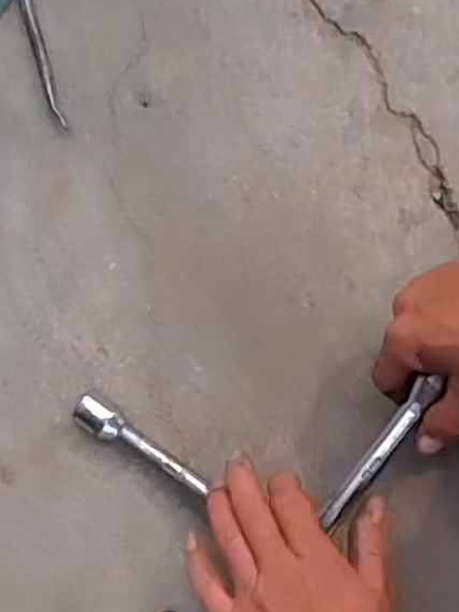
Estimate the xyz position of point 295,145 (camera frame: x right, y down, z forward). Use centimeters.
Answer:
(5.0, -12.6, 54.7)

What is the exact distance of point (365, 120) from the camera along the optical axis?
560 millimetres

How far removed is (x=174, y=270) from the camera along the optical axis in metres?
0.53

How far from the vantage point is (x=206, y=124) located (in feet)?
1.78

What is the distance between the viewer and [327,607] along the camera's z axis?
1.299 feet

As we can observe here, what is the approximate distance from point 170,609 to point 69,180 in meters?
0.32

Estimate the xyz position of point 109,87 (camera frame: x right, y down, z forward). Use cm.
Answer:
(-9.5, -17.2, 53.1)

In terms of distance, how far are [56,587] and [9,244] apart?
9.86 inches

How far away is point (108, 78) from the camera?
533mm

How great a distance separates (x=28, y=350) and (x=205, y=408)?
5.44 inches

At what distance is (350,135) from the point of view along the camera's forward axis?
0.56 meters

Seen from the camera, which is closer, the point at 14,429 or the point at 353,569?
the point at 353,569

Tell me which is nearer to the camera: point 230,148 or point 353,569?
point 353,569

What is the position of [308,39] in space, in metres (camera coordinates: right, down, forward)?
(0.062, -0.214, 0.558)

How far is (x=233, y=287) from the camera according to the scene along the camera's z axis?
0.53 meters

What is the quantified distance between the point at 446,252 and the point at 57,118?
315 millimetres

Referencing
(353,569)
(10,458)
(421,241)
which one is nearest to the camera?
(353,569)

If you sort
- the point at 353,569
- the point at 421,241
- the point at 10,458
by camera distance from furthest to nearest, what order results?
the point at 421,241
the point at 10,458
the point at 353,569

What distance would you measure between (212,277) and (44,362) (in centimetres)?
14.1

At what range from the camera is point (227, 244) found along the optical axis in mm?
536

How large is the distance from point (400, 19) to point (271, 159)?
0.16 m

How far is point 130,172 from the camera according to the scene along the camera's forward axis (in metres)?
0.53
